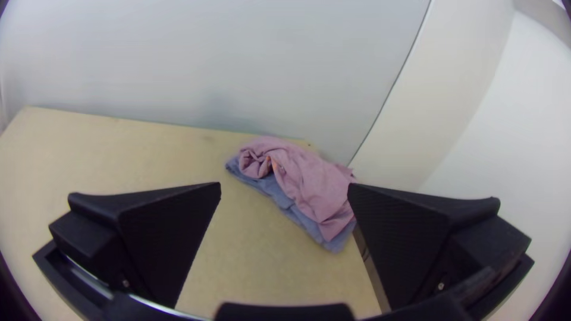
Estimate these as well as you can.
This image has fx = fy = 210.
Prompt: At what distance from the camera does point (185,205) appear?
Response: 0.070 metres

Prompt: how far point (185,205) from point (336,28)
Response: 0.564 metres

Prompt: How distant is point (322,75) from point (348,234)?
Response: 0.438 metres

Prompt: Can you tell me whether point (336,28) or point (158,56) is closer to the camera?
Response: point (158,56)

